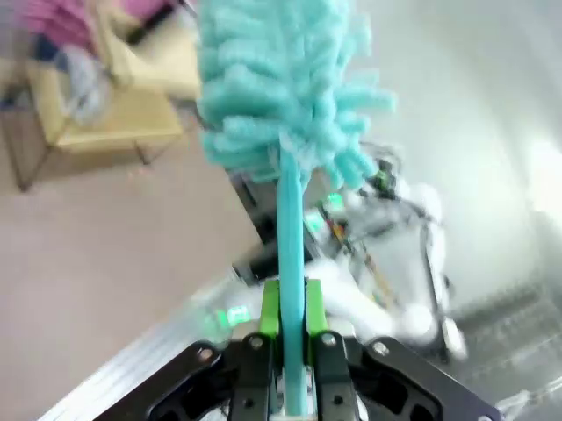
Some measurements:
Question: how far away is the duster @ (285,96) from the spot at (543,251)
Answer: roughly 4.29 meters

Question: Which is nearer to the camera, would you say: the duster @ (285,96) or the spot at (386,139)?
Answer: Looks like the duster @ (285,96).

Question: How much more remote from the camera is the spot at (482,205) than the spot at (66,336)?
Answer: The spot at (482,205) is 2.86 meters farther back.

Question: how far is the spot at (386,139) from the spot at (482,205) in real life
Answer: Around 1.44 meters.

